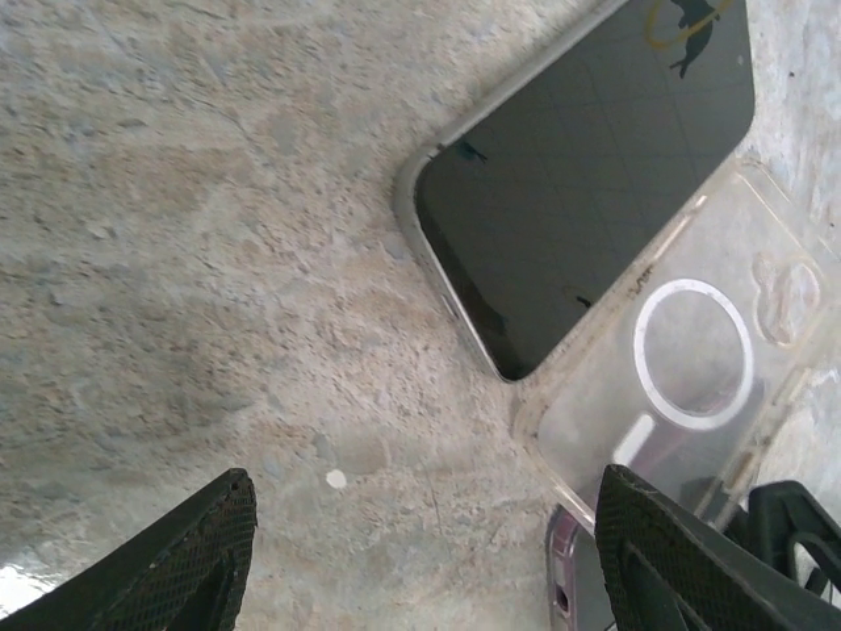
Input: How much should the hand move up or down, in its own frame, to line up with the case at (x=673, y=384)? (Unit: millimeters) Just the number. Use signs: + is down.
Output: 55
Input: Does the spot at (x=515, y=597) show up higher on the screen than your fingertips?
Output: Nope
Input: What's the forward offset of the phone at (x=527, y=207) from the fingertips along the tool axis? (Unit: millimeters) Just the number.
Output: 60
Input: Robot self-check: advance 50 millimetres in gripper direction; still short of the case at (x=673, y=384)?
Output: Yep
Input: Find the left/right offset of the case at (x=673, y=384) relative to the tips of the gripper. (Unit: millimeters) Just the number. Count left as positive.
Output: -109
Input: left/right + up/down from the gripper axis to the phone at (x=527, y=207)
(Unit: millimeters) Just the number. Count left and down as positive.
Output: [-26, -38]
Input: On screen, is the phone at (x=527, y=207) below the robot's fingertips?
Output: Nope
